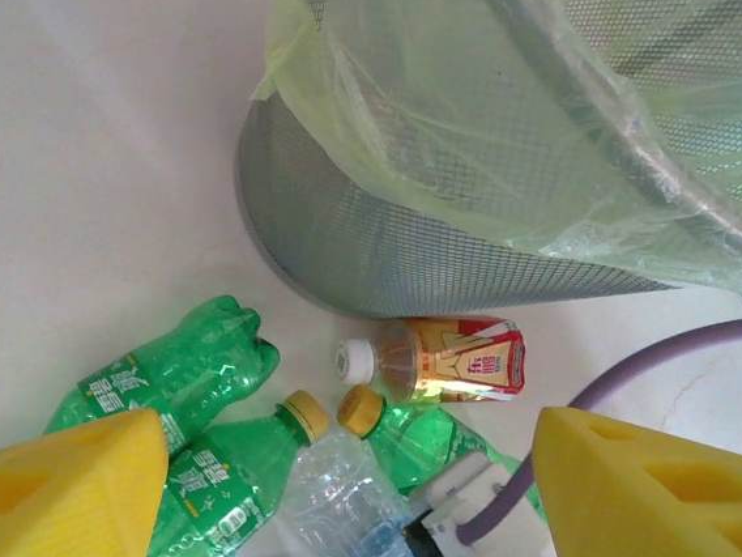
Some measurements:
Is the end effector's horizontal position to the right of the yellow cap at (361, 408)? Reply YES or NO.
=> NO
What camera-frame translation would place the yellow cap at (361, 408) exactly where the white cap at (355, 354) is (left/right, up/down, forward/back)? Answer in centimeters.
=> left by 0.3, up by 3.2, forward by 0.9
